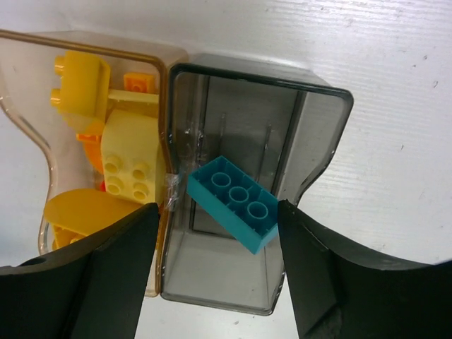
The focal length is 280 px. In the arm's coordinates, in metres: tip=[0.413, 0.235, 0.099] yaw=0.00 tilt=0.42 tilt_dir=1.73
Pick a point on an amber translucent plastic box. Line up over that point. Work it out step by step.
Amber translucent plastic box: at (29, 79)
Spot straight below the gripper: (223, 178)
Error right in the picture ≈ -0.133 m
Error up in the picture ≈ 0.059 m
Picture right, in the arm's axes = (cos(yaw), sin(yaw)) = (cos(0.00), sin(0.00)) = (1.000, 0.000)
Picture up, in the arm's axes = (-sin(yaw), cos(yaw)) = (0.000, 1.000)
Move = error right × picture right + error up × picture up = -0.133 × (1.000, 0.000) + 0.059 × (0.000, 1.000) = (-0.133, 0.059) m
Goal = tip + move = (0.413, 0.235) + (-0.133, 0.059) = (0.280, 0.294) m
Length of the move = √((-0.133)² + 0.059²) = 0.145 m
Lined up before the move (within 0.02 m)? 0.145 ≥ 0.02, so no
